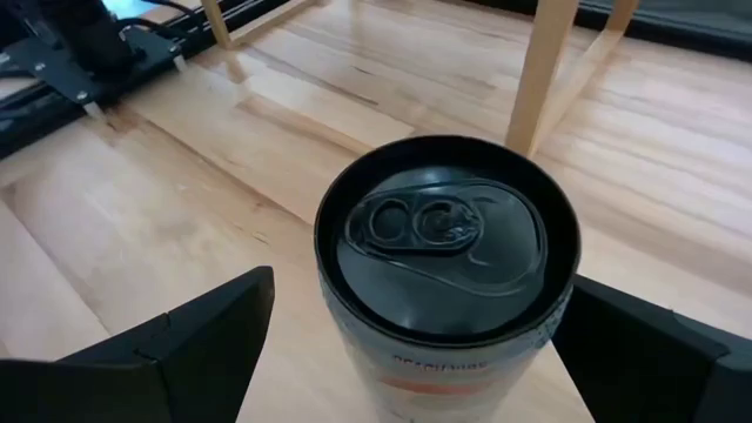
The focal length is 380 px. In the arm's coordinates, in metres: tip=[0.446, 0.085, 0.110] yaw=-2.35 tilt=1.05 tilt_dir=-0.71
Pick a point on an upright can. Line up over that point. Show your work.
Upright can: at (447, 264)
Spot straight below the gripper: (408, 277)
Gap right in the picture ~ 0.009 m
Gap up in the picture ~ -0.009 m (measured in the arm's xy plane; from this camera angle, the point appears above the landing spot)
Picture right, in the arm's axes = (cos(yaw), sin(yaw)) = (cos(-2.35), sin(-2.35)) = (-0.703, -0.711)
Picture up, in the arm's axes = (-sin(yaw), cos(yaw)) = (0.711, -0.703)
Move = gap right * picture right + gap up * picture up = 0.009 * (-0.703, -0.711) + (-0.009) * (0.711, -0.703) = (-0.013, 0.000) m
New position = tip + move = (0.446, 0.085) + (-0.013, 0.000) = (0.433, 0.085) m
Distance to move = sqrt((-0.013)**2 + 0.000**2) = 0.013 m
Lined up before moving (within 0.02 m)? 0.013 < 0.02, so yes
